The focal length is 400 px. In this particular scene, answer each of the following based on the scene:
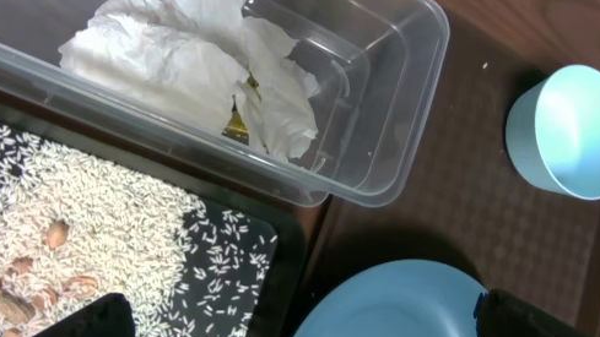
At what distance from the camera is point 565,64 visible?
16.21 inches

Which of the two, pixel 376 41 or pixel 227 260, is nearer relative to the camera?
pixel 227 260

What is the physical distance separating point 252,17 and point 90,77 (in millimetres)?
115

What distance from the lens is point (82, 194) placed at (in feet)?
0.858

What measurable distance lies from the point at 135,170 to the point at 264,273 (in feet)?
0.384

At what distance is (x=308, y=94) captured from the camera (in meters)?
0.300

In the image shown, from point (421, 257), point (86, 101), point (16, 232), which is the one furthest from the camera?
point (421, 257)

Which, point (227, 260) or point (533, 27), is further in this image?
point (533, 27)

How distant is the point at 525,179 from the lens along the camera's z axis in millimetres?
376

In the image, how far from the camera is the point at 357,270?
0.316m

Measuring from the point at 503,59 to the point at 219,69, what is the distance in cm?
29.5

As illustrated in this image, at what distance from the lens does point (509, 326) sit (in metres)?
0.080

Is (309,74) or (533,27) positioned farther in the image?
(533,27)

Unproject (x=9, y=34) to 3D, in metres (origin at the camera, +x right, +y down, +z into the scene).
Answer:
(-0.191, -0.088, 0.260)

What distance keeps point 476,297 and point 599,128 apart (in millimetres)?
213

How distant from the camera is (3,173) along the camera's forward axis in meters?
0.250

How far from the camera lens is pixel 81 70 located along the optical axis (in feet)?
0.694

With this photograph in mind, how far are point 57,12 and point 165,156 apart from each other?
120 millimetres

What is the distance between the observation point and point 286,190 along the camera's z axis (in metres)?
0.302

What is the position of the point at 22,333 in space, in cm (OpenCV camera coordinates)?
(-17.2, 10.3, 24.5)

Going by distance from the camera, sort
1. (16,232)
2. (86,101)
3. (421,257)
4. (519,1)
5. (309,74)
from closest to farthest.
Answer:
1. (86,101)
2. (16,232)
3. (309,74)
4. (421,257)
5. (519,1)

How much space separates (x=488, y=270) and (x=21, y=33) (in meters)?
0.409

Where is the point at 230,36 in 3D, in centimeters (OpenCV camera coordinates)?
(-4.7, -8.9, 26.7)
